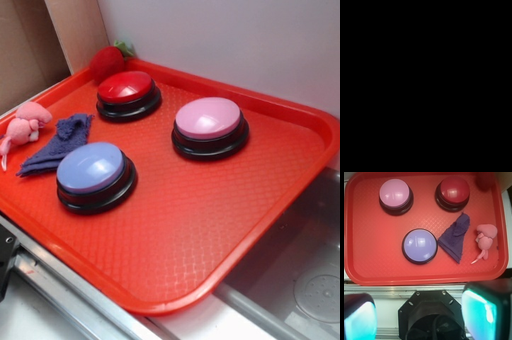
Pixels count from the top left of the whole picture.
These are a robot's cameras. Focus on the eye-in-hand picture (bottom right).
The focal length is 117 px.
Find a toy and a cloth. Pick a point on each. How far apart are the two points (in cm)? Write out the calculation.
Toy: pixel (485, 239), depth: about 27.0 cm
Cloth: pixel (456, 237), depth: about 28.9 cm
Difference across the image: about 6.6 cm
Depth difference = 28.9 - 27.0 = 1.9 cm
Total distance = sqrt(difference across the image^2 + depth difference^2) = sqrt(6.6^2 + 1.9^2) = 6.9 cm
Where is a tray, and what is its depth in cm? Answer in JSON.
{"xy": [366, 267], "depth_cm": 29.2}
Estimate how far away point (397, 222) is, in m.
0.30
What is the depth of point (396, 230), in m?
0.30
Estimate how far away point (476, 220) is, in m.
0.30
